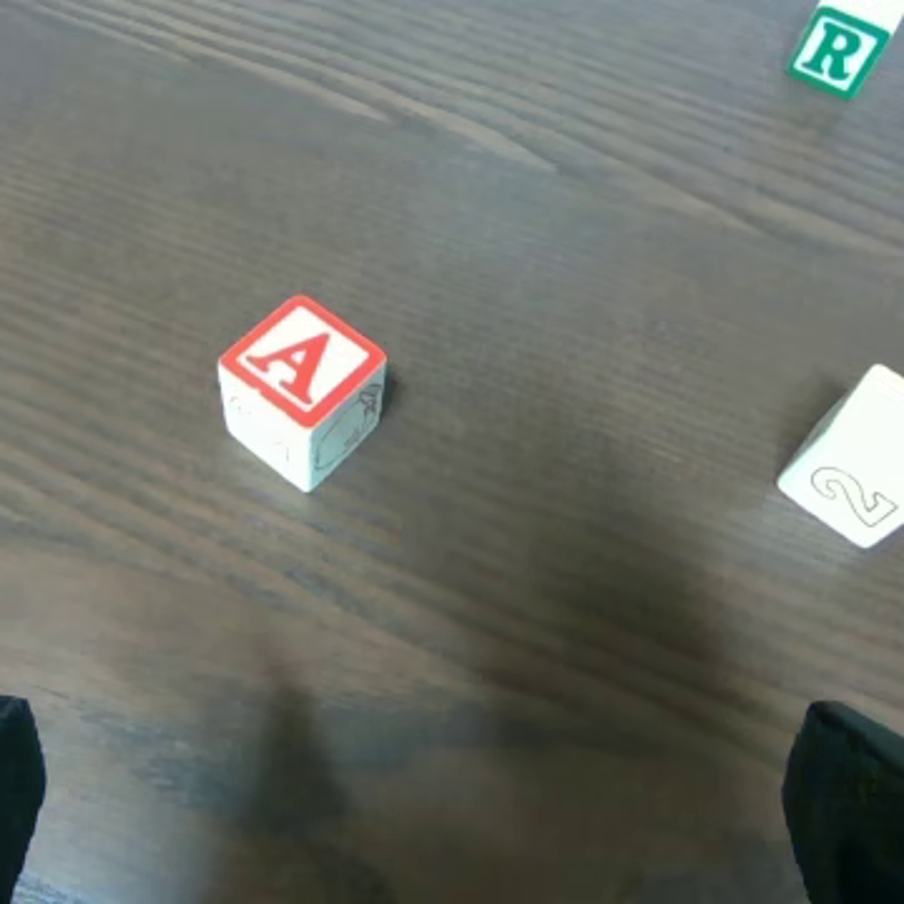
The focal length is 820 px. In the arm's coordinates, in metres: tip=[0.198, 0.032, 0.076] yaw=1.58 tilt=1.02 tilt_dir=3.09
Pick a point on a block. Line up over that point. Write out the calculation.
Block: pixel (307, 390)
Spot straight below the gripper: (353, 838)
Error right in the picture ≈ -0.017 m
Error up in the picture ≈ 0.092 m
Picture right, in the arm's axes = (cos(yaw), sin(yaw)) = (cos(1.58), sin(1.58)) = (-0.009, 1.000)
Picture up, in the arm's axes = (-sin(yaw), cos(yaw)) = (-1.000, -0.009)
Move = error right × picture right + error up × picture up = -0.017 × (-0.009, 1.000) + 0.092 × (-1.000, -0.009) = (-0.092, -0.018) m
New position = tip + move = (0.198, 0.032) + (-0.092, -0.018) = (0.106, 0.014) m
Distance to move = √((-0.092)² + (-0.018)²) = 0.094 m
Already lined up (within 0.02 m)? 0.094 ≥ 0.02, so no
